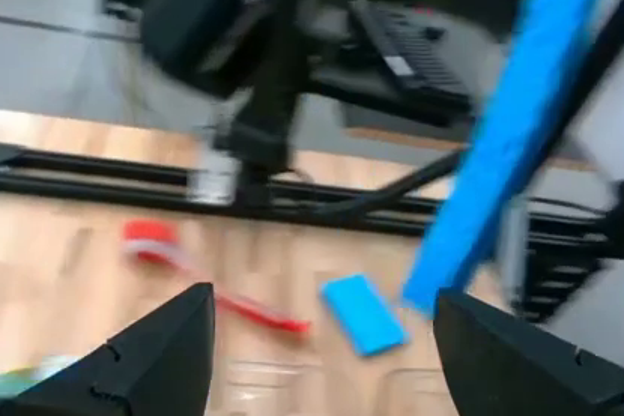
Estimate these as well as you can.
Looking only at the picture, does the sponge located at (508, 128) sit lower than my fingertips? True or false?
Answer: False.
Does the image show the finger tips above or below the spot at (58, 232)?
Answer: Below.
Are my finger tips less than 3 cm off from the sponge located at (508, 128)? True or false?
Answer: False.
